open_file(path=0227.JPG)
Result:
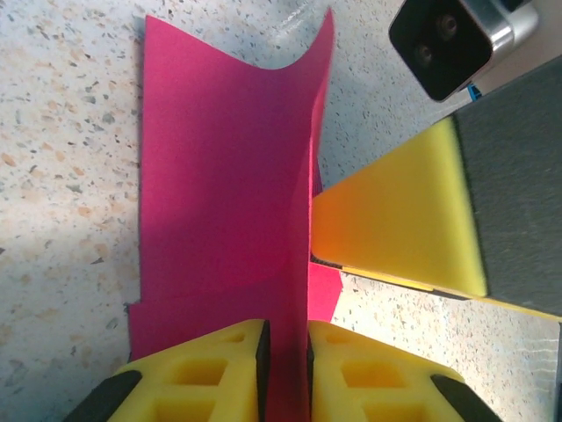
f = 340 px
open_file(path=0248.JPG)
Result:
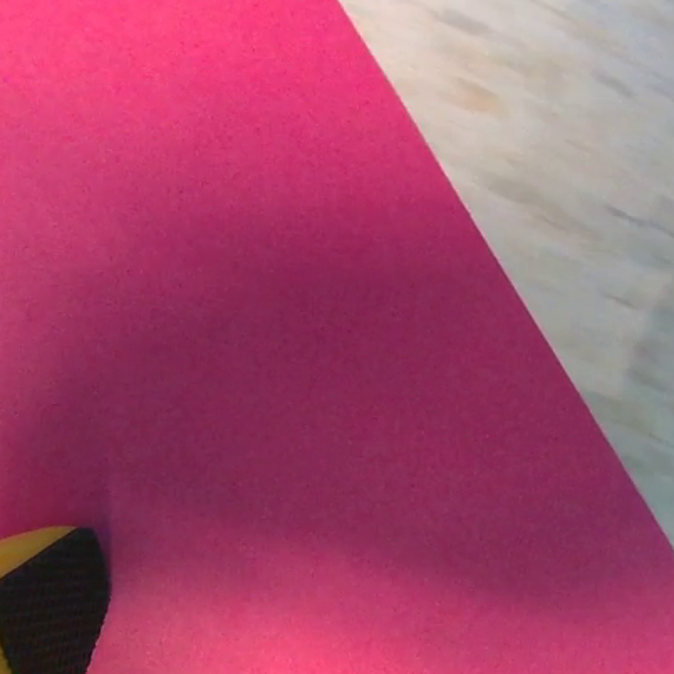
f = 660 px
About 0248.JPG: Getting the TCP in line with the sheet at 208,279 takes 1.2 in left and 1.4 in up.
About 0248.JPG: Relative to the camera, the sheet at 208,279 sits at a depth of 3.7 in.
